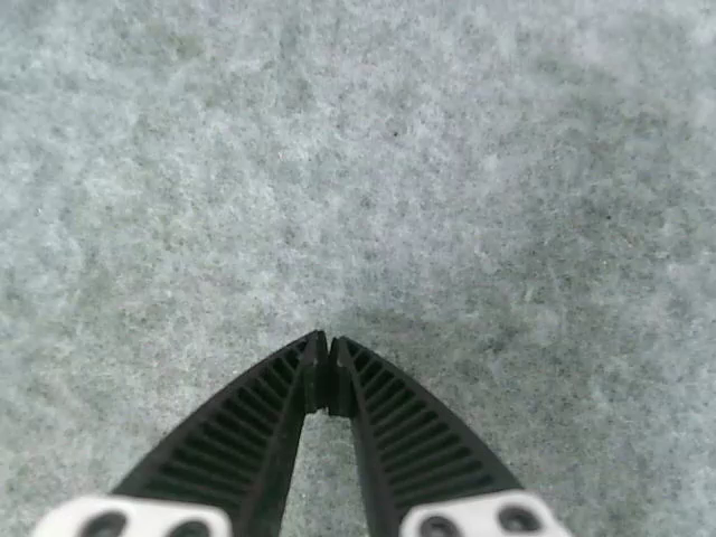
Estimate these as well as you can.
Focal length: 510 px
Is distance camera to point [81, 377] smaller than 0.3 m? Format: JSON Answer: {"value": true}
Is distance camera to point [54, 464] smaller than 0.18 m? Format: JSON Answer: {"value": true}
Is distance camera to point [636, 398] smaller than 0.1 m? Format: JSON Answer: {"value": false}
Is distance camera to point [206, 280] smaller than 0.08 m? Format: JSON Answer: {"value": false}
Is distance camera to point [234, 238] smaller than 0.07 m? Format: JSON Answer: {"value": false}
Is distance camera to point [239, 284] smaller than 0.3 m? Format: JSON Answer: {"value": true}
